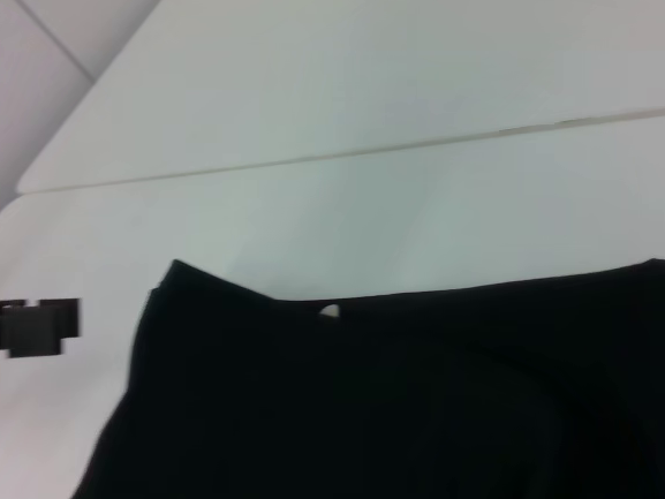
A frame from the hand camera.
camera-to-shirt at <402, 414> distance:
28.4 centimetres
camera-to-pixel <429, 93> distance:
43.3 centimetres
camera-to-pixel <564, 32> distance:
40.1 centimetres
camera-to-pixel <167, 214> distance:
51.4 centimetres
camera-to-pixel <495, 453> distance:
25.2 centimetres
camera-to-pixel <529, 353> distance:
27.2 centimetres
